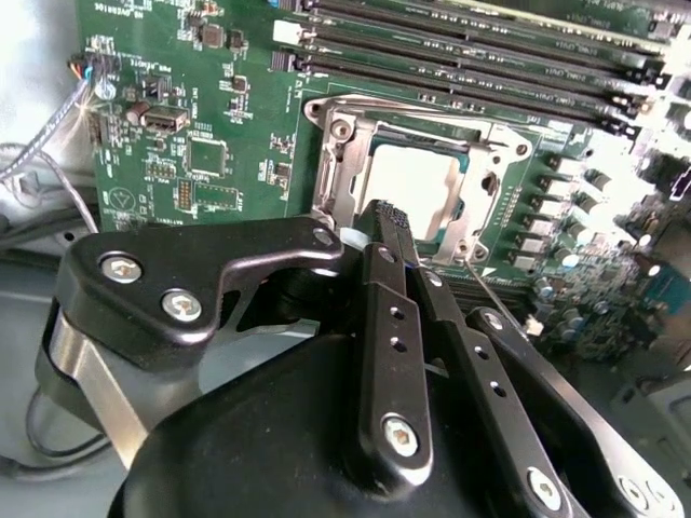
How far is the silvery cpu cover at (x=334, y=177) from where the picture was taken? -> roughly 19.3 centimetres
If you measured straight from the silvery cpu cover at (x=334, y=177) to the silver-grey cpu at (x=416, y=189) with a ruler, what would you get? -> roughly 3.7 centimetres
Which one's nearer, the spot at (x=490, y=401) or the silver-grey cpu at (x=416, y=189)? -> the spot at (x=490, y=401)
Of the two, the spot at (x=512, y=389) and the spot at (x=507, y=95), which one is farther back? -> the spot at (x=507, y=95)
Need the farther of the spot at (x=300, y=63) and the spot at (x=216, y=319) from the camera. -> the spot at (x=300, y=63)
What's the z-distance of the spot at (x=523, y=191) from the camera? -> roughly 20.2 centimetres
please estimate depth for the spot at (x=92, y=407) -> roughly 7.2 centimetres
